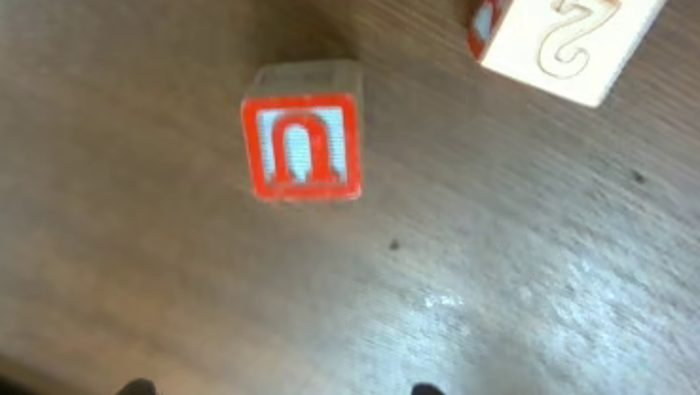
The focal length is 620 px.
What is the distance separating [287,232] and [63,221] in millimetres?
83

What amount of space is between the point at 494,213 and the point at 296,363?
97 millimetres

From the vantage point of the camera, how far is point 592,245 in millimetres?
208

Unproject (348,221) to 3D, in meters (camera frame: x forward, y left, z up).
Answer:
(0.209, 0.001, -0.008)

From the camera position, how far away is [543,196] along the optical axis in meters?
0.200

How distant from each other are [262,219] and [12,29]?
0.101m

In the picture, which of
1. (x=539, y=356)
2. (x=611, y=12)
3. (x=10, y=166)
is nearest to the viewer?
(x=611, y=12)

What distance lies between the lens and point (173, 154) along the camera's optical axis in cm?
20.0

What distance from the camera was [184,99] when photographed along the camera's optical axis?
190 millimetres

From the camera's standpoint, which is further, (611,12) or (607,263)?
(607,263)

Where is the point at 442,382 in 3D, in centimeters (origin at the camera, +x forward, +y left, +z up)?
(24.2, -3.5, -7.1)

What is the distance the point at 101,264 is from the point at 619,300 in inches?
7.24

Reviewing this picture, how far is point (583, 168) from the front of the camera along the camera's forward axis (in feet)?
0.640

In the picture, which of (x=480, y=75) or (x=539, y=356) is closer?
(x=480, y=75)

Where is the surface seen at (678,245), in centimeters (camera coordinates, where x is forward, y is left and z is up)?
(20.6, -10.2, -1.5)

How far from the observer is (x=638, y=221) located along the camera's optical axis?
0.203 meters

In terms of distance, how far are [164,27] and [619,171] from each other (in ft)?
0.472

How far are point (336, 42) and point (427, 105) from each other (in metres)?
0.033

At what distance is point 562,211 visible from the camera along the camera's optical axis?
203mm

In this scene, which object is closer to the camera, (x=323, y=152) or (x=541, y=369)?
(x=323, y=152)

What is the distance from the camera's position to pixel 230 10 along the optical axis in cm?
17.6

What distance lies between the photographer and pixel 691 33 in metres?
0.174

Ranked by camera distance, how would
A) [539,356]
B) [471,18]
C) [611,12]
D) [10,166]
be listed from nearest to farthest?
[611,12] → [471,18] → [10,166] → [539,356]
